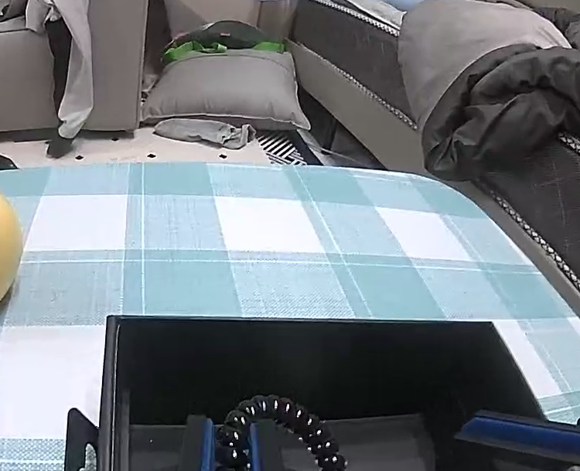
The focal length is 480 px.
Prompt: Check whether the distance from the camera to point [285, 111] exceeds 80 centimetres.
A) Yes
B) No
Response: A

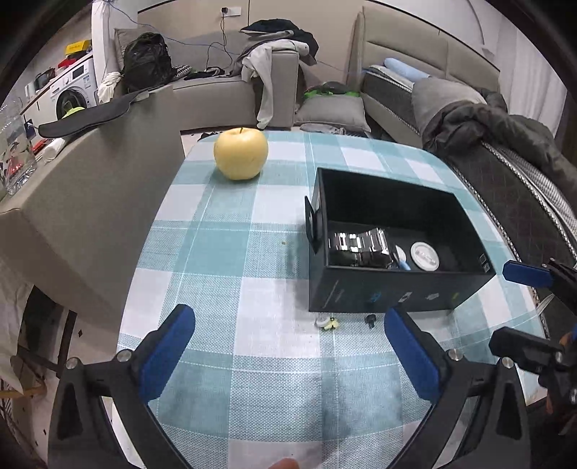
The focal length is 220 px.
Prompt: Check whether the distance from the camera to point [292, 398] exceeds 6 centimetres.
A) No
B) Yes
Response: B

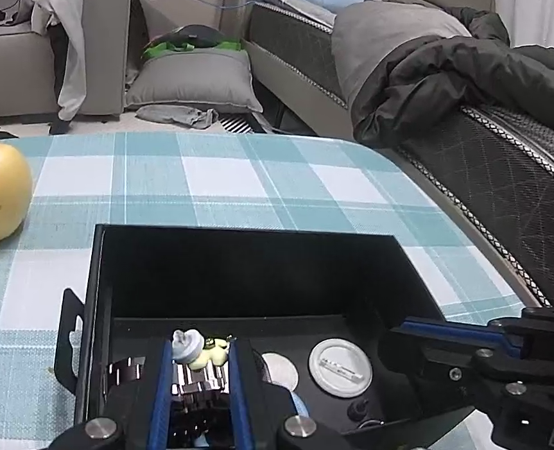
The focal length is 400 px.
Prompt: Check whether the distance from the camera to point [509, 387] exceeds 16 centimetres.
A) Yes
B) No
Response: B

